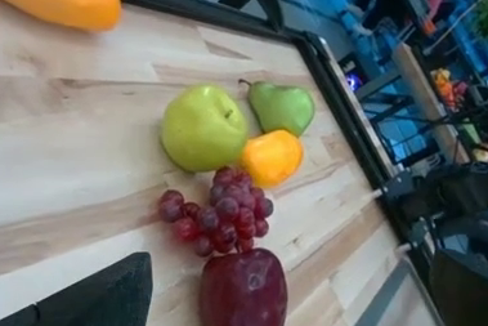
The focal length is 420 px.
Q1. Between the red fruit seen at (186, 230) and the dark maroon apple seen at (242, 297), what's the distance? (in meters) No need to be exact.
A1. My estimate is 0.07 m.

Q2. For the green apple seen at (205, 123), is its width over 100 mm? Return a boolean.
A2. False

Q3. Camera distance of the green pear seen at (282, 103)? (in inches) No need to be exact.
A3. Estimated at 20 in.

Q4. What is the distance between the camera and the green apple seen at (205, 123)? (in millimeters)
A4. I'd estimate 355 mm.

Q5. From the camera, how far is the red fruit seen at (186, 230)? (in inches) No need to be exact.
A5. Its depth is about 13 in.

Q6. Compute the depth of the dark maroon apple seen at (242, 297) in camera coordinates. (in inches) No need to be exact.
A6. The dark maroon apple seen at (242, 297) sits about 12 in away.

